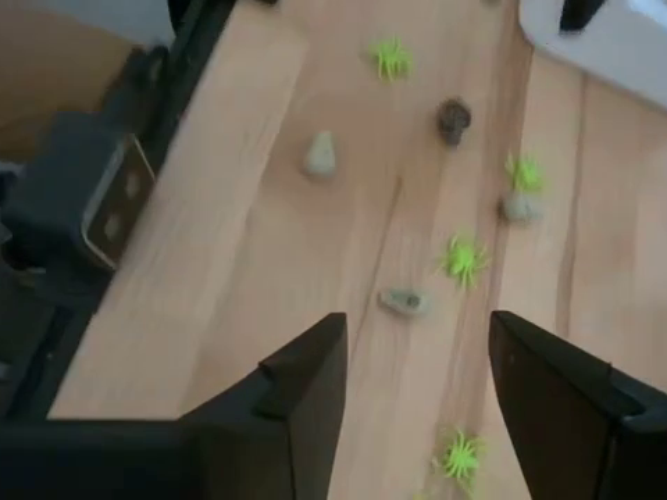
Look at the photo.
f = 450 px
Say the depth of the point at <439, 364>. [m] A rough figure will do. I'd say 0.22m.
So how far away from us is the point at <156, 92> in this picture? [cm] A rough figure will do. Roughly 22cm.
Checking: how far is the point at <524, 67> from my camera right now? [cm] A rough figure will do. Roughly 29cm.
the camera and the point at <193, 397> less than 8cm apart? No
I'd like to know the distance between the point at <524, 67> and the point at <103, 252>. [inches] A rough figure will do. Best guess: 11in.
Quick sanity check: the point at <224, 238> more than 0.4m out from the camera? No
